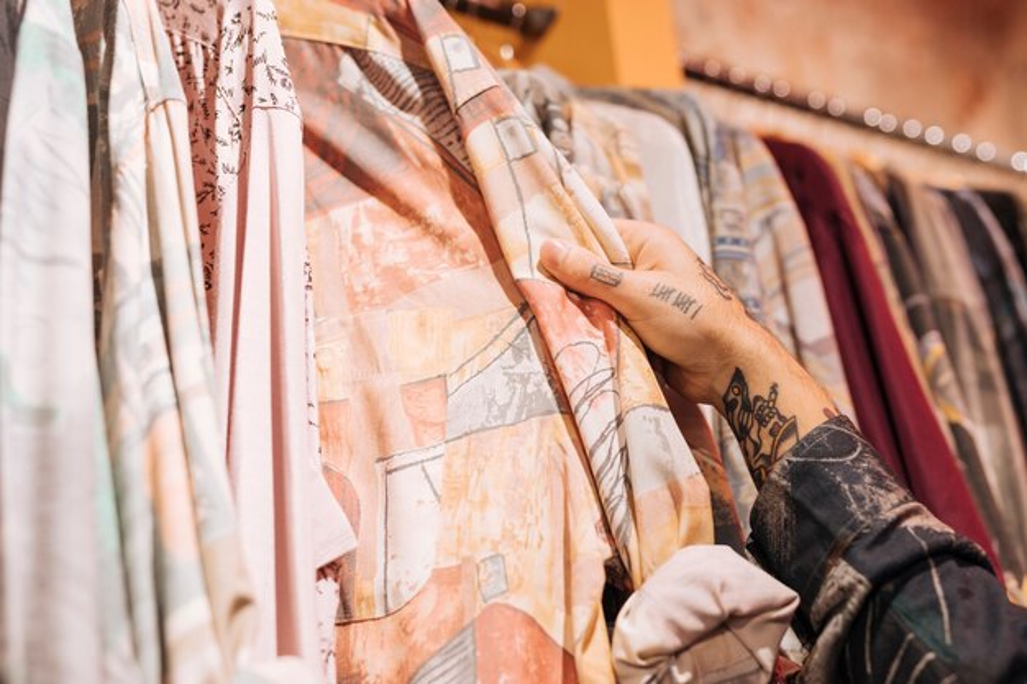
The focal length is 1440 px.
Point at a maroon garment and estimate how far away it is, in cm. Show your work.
Pixel: (875, 350)
Edge pixels: (789, 143), (996, 566)
Size in the image = √((996 - 789)² + (566 - 143)²) = 471 px
Actual size ≈ 52.0 cm
Depth = focal length × actual size / size in the image = 1440 × 52.0 / 471 = 159.0 cm
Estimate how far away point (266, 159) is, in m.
1.188
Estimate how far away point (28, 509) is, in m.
0.955
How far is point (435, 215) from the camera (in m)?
1.307
